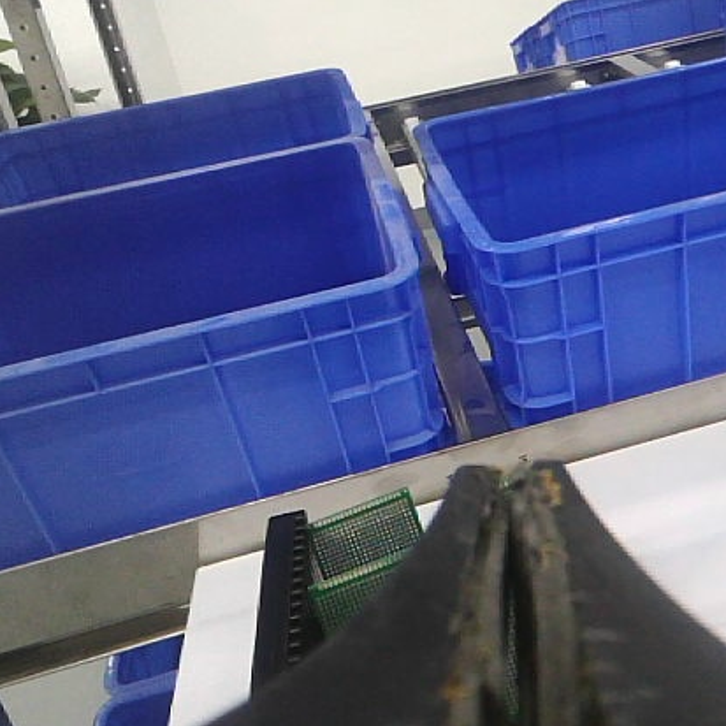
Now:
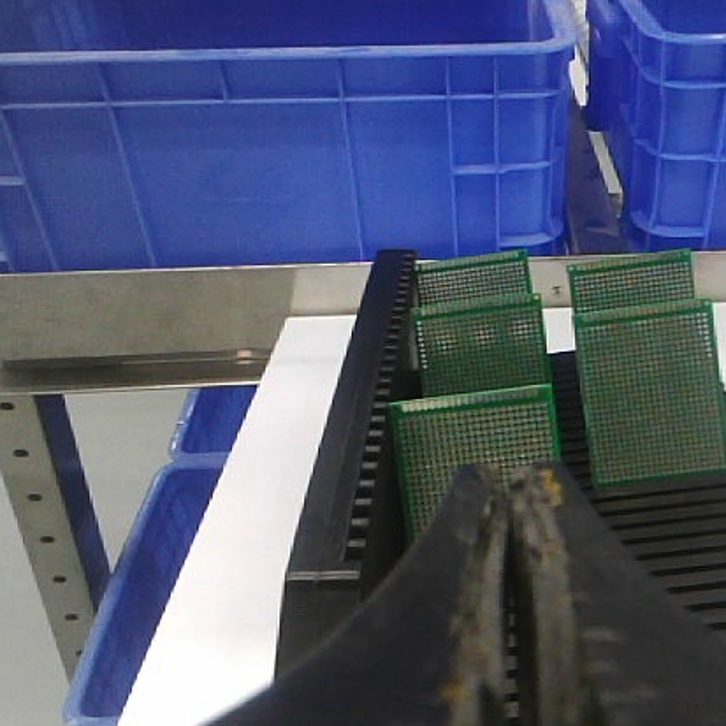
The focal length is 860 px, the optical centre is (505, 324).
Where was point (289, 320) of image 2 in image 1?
[199, 570]
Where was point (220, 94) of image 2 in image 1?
[91, 387]
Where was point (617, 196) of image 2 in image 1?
[491, 366]
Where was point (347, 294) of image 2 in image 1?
[251, 533]
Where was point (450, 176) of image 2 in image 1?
[328, 404]
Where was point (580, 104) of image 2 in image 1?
[441, 274]
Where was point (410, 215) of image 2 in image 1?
[298, 445]
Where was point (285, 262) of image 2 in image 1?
[185, 517]
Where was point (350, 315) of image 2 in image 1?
[258, 553]
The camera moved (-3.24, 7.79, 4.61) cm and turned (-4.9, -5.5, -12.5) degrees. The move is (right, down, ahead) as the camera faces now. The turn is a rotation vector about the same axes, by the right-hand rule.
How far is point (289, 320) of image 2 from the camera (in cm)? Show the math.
In image 1: (199, 570)
Lens distortion: small
Without the rotation = (199, 570) rotated by (4.9, 5.5, 12.5) degrees = (257, 427)
Disparity in y = 427 - 320 = 107 px
Pixels from centre = 427 - 324 = 103 px
Depth = (focal length * move down - pixels from centre * move ahead) / disparity = (860 * 7.79 - 103 * 4.61) / 107 = (6699.4 - 474.83) / 107 = 6224.57 / 107 = 58.2 cm
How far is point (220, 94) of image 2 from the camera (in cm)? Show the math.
In image 1: (91, 387)
Lens distortion: small
Without the rotation = (91, 387) rotated by (4.9, 5.5, 12.5) degrees = (192, 234)
Disparity in y = 234 - 94 = 140 px
Pixels from centre = 234 - 324 = -90 px
Depth = (focal length * move down - pixels from centre * move ahead) / disparity = (860 * 7.79 - (-90) * 4.61) / 140 = (6699.4 - (-414.9)) / 140 = 7114.3 / 140 = 50.8 cm
